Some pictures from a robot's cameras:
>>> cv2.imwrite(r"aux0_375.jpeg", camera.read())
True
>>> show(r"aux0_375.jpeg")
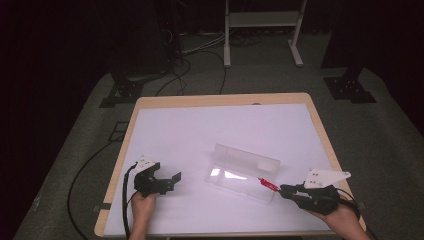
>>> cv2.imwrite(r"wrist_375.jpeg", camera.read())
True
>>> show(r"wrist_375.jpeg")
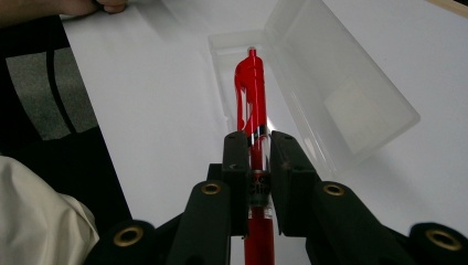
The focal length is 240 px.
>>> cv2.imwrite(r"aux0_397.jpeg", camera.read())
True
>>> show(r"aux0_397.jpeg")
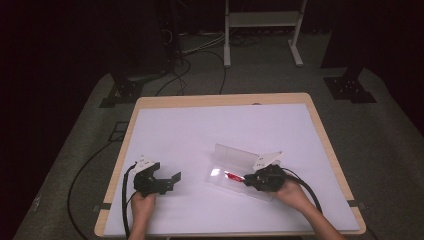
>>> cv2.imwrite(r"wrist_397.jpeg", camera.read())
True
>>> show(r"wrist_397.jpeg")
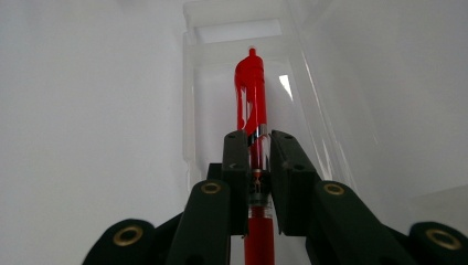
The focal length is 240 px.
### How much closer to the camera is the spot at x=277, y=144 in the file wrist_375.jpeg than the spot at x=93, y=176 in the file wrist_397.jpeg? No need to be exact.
2 inches

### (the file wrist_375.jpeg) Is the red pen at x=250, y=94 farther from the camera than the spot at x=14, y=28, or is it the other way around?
the spot at x=14, y=28

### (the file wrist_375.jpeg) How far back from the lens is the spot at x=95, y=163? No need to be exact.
about 13 inches

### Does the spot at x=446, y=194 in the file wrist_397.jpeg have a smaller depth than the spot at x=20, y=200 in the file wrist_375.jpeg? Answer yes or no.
yes

